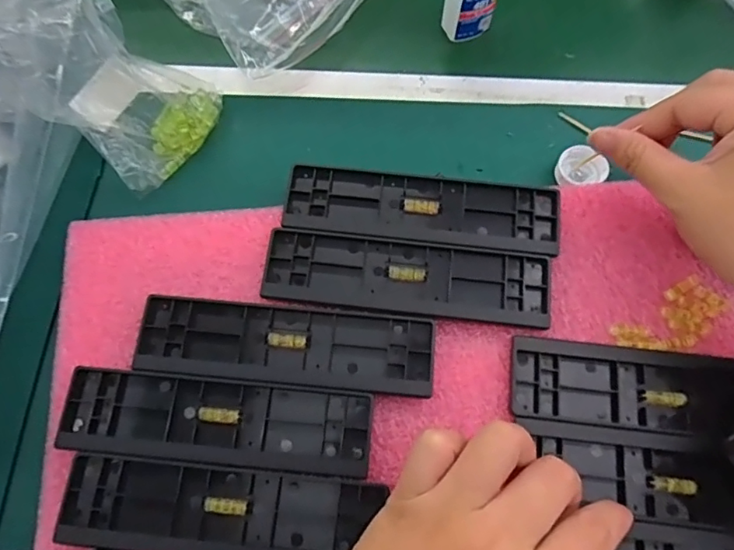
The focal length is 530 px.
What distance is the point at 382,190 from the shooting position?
320 mm

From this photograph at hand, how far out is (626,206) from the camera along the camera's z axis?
31.8cm

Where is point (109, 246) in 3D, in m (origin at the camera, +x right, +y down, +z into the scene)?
(-0.152, -0.017, 0.314)

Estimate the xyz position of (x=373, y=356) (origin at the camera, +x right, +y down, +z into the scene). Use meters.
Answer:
(0.004, 0.044, 0.289)

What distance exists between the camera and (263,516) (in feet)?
0.86

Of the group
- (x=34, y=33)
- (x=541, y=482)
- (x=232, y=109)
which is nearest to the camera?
(x=541, y=482)

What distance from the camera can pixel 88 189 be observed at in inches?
13.81

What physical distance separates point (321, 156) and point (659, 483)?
0.881 feet

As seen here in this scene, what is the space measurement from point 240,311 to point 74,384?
94mm

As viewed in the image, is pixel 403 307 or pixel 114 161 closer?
pixel 403 307

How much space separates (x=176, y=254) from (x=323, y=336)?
0.333 ft

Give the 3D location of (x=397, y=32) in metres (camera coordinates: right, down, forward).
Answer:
(0.025, -0.201, 0.441)

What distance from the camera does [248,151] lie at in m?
0.36

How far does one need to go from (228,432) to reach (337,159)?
0.601 feet

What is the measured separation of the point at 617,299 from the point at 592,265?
2.3cm

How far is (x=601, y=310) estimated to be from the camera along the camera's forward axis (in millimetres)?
302

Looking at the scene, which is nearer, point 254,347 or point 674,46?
point 254,347

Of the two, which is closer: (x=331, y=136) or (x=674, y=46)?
(x=331, y=136)

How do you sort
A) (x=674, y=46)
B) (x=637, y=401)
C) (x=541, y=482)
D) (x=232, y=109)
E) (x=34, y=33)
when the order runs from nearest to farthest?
1. (x=541, y=482)
2. (x=637, y=401)
3. (x=34, y=33)
4. (x=232, y=109)
5. (x=674, y=46)

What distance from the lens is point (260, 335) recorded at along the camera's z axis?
0.29m

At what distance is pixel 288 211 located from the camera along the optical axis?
31.3cm

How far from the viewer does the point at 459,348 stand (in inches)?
11.58

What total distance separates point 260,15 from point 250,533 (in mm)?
332
